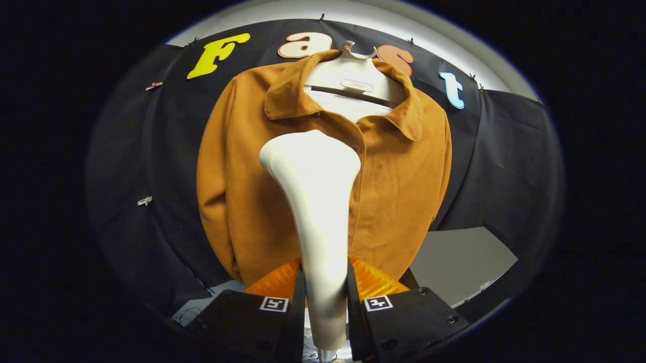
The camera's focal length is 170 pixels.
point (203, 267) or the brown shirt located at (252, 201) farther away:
point (203, 267)
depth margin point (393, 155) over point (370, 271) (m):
0.114
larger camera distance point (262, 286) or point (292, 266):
point (292, 266)
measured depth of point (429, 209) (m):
0.258
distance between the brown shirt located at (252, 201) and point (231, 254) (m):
0.153
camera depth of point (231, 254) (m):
0.250
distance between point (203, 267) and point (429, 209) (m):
1.282
